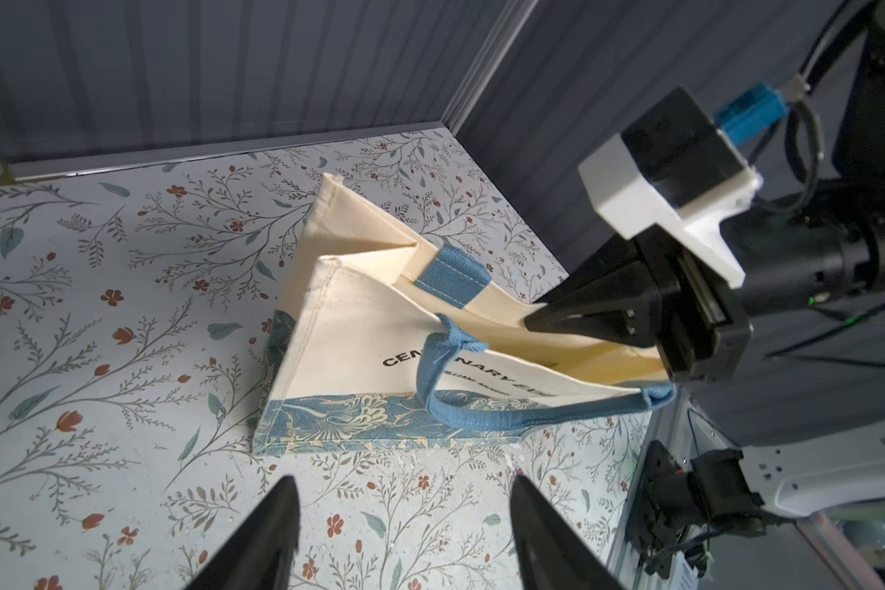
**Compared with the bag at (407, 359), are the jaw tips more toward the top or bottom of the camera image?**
Bottom

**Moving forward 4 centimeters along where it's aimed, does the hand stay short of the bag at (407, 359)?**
Yes

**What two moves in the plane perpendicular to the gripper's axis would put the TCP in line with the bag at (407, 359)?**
0.3 centimeters right; 2.9 centimeters down

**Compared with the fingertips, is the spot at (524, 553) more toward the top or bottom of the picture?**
Bottom

